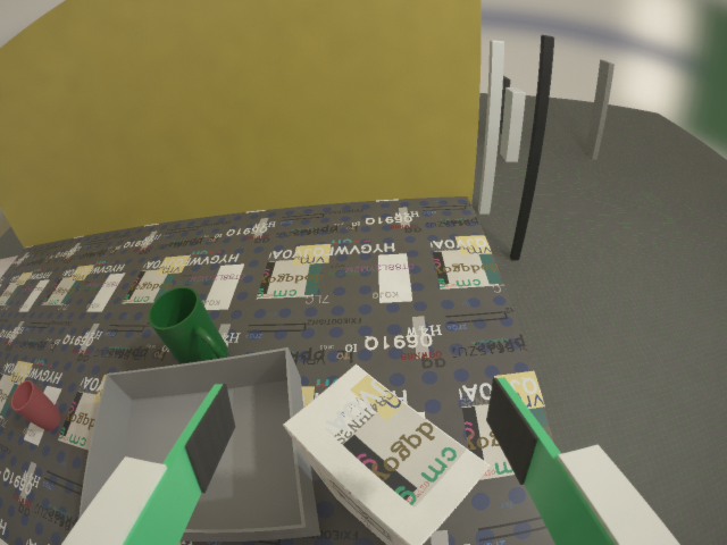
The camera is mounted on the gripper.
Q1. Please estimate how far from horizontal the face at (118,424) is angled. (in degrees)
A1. 90°

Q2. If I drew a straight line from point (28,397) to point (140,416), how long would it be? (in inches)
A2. 8.4 inches

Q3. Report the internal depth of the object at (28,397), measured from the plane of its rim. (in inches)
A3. 2.6 inches

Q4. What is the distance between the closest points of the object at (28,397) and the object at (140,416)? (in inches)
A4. 5.5 inches

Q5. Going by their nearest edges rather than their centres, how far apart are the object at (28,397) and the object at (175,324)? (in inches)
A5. 9.1 inches

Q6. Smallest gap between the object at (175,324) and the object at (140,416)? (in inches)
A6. 0.3 inches

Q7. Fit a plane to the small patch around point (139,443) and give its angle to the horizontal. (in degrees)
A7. 0°

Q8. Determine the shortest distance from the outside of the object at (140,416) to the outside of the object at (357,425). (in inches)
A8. 0.9 inches

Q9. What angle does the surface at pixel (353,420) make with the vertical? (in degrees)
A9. 90°

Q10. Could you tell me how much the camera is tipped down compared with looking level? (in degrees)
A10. 42°

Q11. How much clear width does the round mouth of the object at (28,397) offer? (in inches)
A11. 1.9 inches

